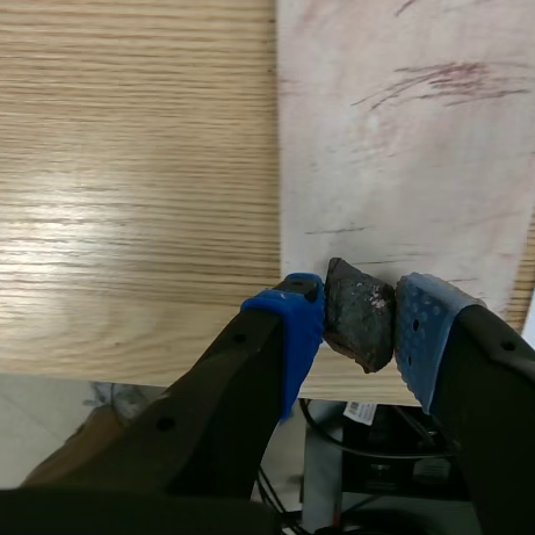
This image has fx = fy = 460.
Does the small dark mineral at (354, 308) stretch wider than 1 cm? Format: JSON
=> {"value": true}
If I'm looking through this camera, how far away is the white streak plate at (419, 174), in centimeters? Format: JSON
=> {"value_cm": 10.8}
